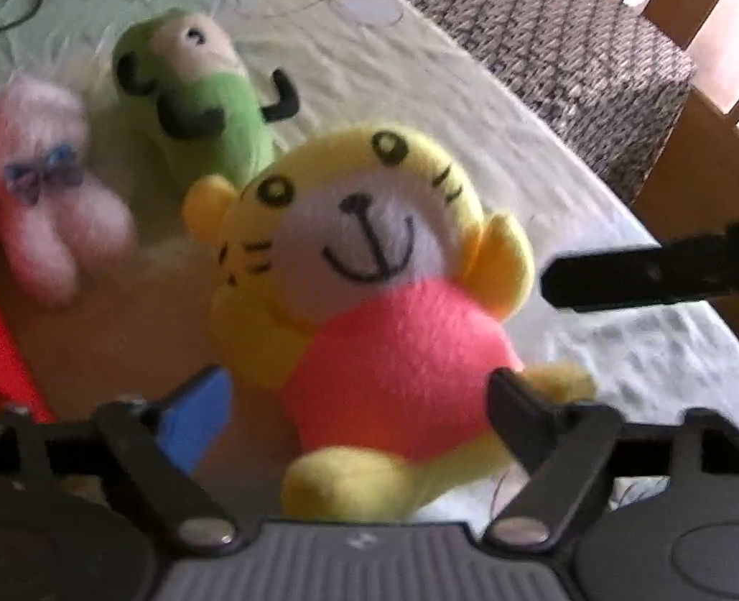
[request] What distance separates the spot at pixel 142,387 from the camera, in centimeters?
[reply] I'd say 22.3 cm.
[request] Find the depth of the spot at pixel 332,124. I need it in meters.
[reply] The camera is 0.330 m from the spot at pixel 332,124.
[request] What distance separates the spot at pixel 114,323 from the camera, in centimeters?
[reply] I'd say 23.3 cm.
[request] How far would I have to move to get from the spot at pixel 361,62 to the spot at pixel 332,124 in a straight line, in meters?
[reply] About 0.075 m apart.
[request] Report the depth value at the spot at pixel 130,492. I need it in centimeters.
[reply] Maybe 7.3 cm.
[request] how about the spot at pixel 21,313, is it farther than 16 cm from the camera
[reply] yes
